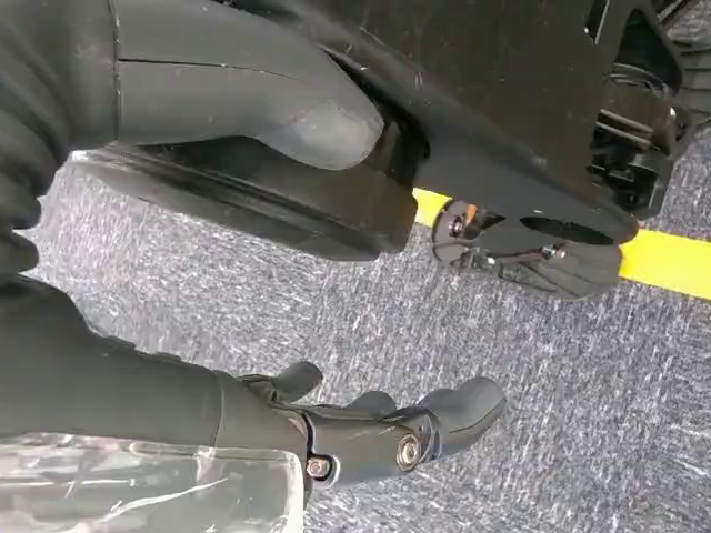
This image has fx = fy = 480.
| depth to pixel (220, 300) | 64 cm |
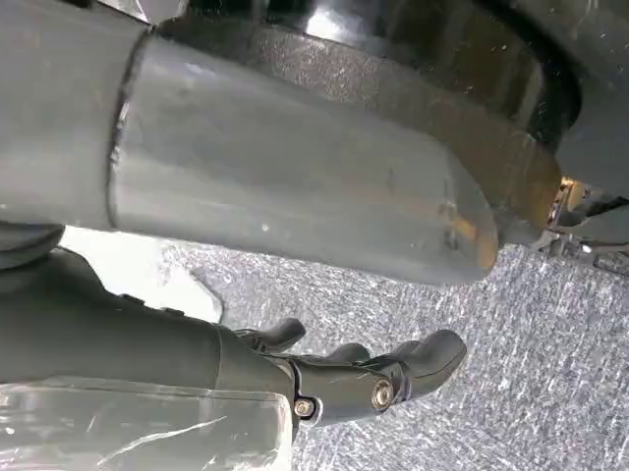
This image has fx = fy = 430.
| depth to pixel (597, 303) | 38 cm |
